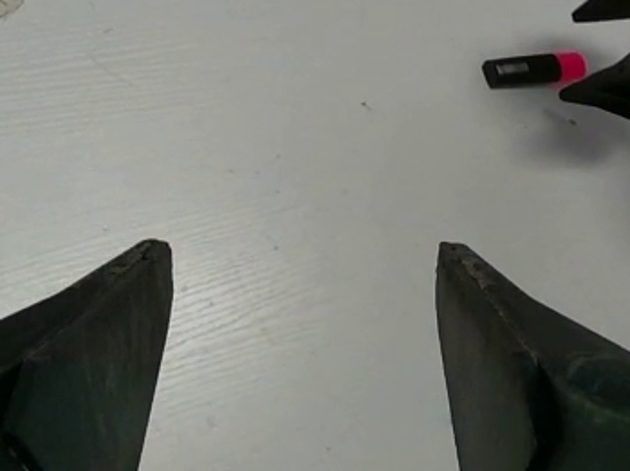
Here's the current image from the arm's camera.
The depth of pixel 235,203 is 48.0 cm.
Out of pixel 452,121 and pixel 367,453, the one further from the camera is pixel 452,121.
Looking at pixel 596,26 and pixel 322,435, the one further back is pixel 596,26.
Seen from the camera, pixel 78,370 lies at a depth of 9.9 cm.
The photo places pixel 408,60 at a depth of 57.4 cm.
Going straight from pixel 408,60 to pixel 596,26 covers 23.1 cm.
